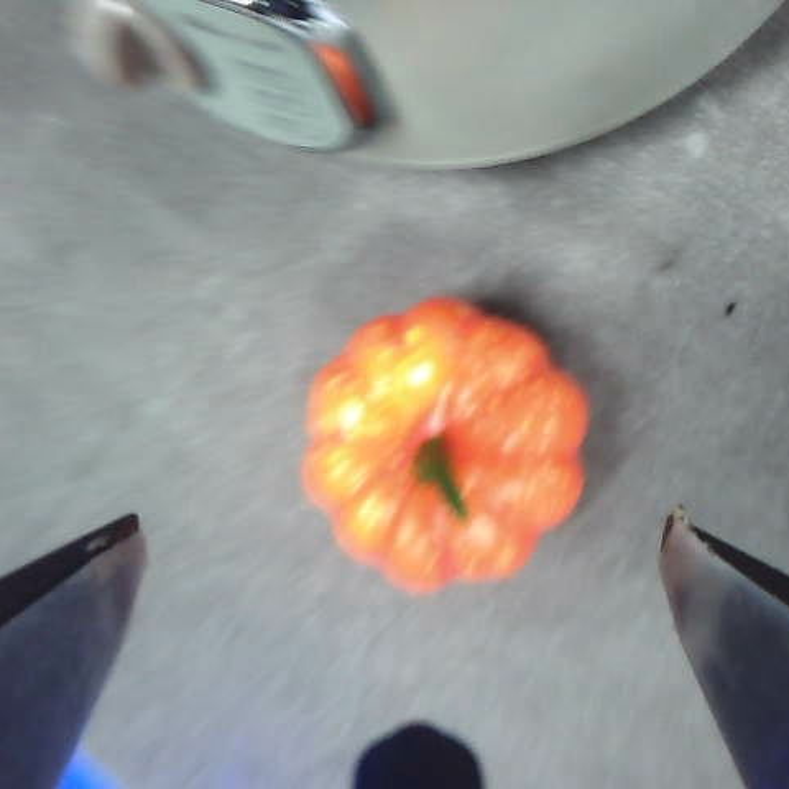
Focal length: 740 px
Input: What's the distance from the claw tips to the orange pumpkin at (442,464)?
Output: I'd put it at 68 mm.
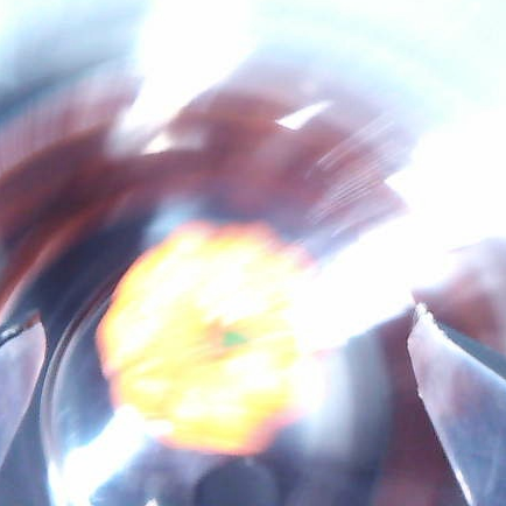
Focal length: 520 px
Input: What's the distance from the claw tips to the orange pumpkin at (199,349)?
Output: I'd put it at 47 mm.
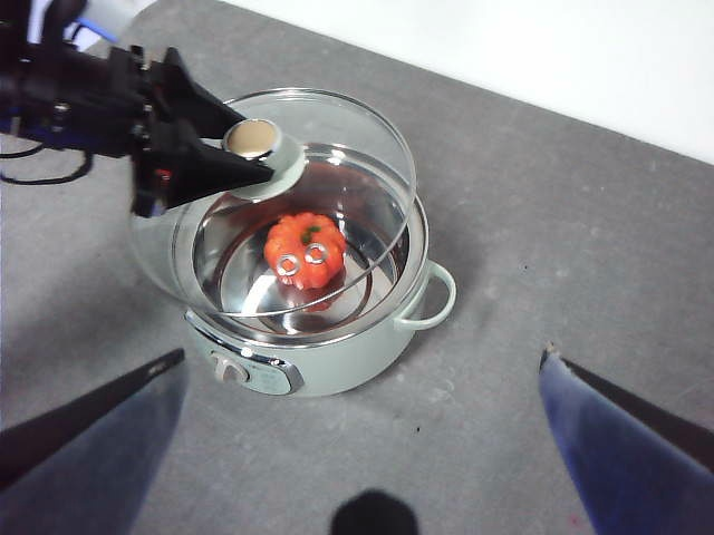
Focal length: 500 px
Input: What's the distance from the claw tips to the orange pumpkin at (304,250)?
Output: I'd put it at 359 mm.
